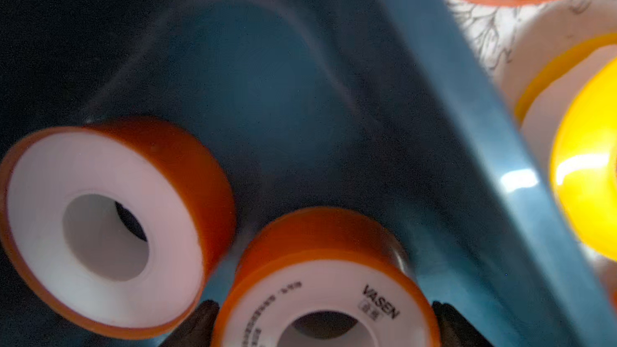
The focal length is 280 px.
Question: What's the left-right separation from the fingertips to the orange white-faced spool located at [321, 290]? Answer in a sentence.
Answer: Centering the tool tip on the orange white-faced spool located at [321, 290] calls for a sideways translation of 0.2 cm left.

